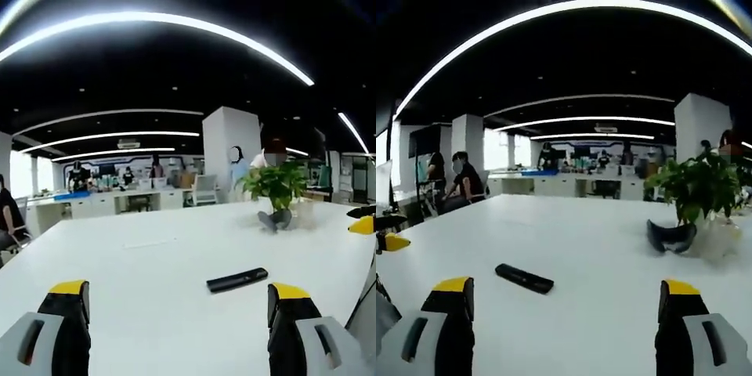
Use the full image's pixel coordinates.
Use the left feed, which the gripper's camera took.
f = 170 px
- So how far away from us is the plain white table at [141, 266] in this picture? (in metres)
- 0.410 metres
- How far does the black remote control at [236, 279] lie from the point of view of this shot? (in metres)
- 0.316 metres
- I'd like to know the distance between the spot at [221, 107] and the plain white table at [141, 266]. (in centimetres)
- 340.1 centimetres
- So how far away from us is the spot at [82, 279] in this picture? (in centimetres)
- 31.0 centimetres
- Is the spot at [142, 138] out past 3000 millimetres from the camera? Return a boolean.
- true
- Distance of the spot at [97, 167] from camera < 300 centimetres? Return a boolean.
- false
